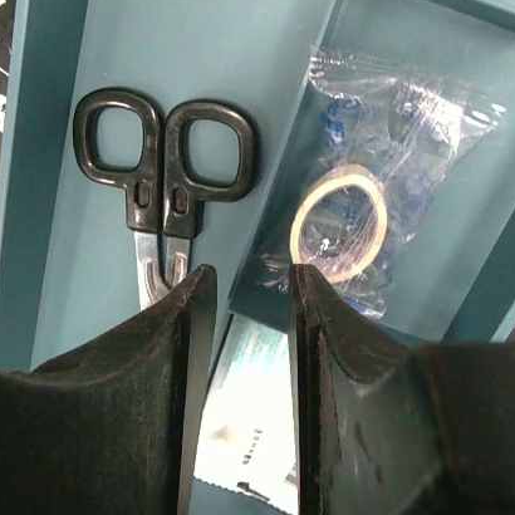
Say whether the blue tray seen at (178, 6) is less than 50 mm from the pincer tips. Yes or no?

no

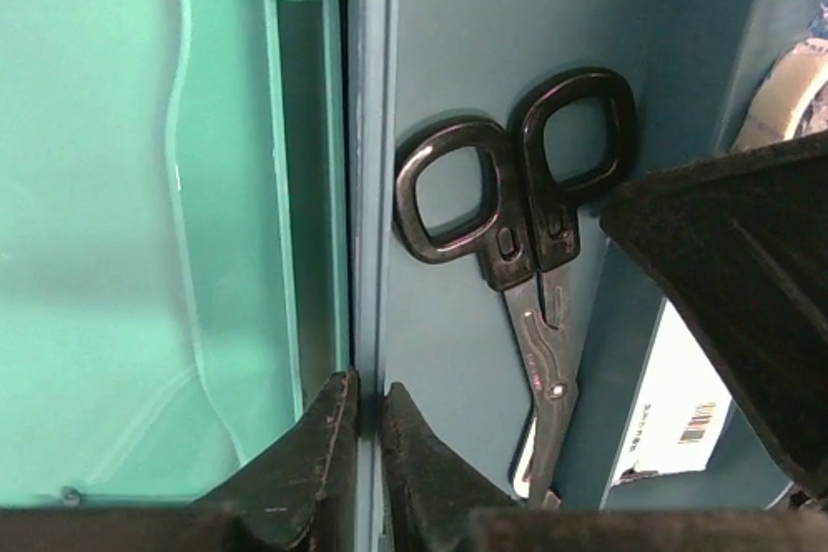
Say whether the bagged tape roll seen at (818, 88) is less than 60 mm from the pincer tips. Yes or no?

no

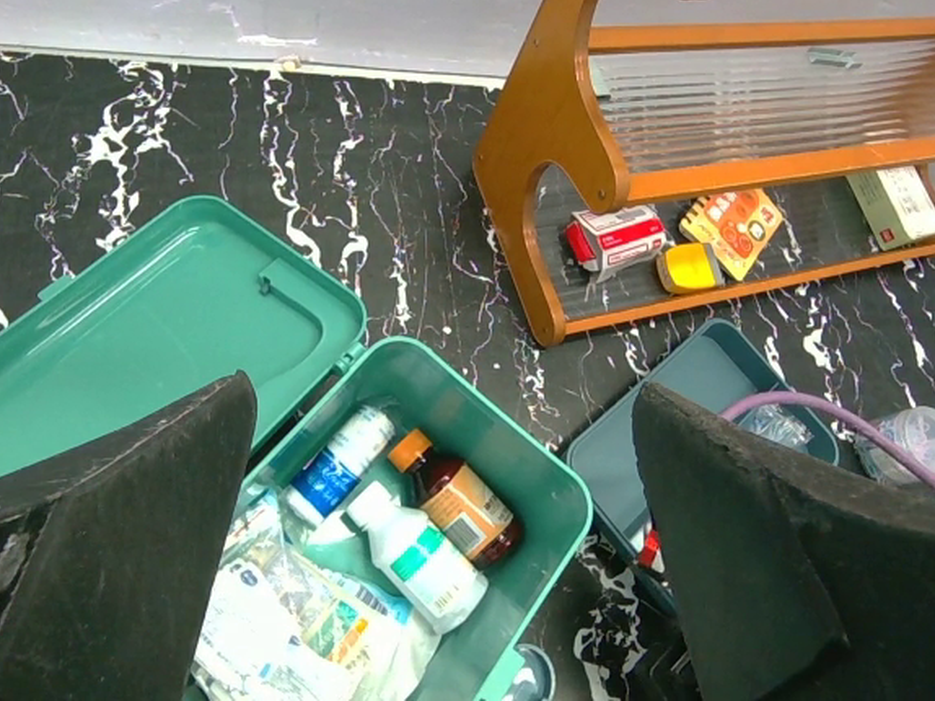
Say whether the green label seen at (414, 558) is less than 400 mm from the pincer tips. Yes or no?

yes

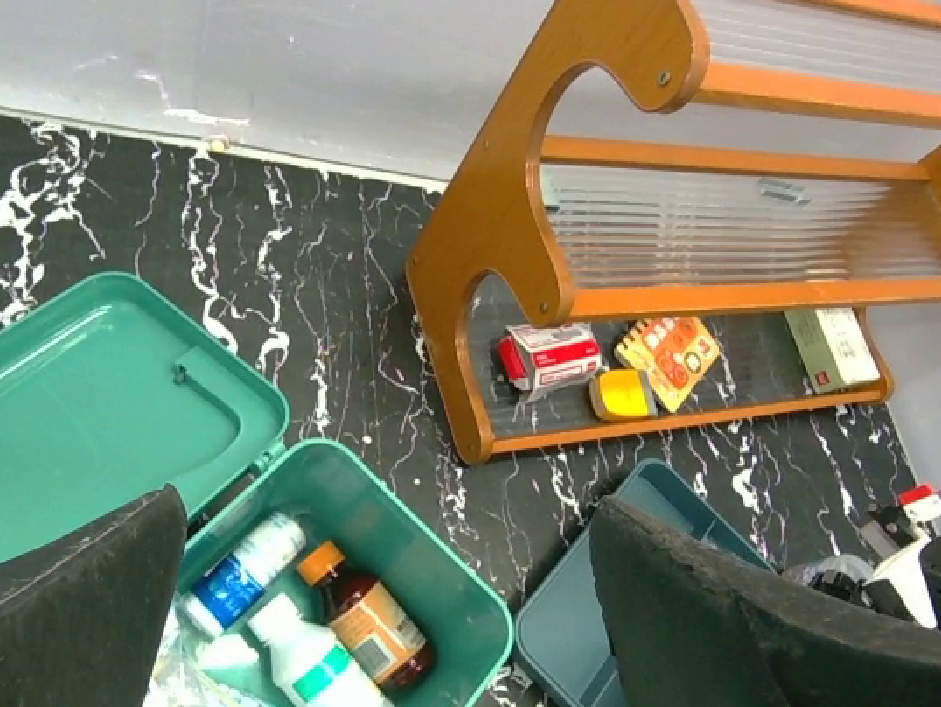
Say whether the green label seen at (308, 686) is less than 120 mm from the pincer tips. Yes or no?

no

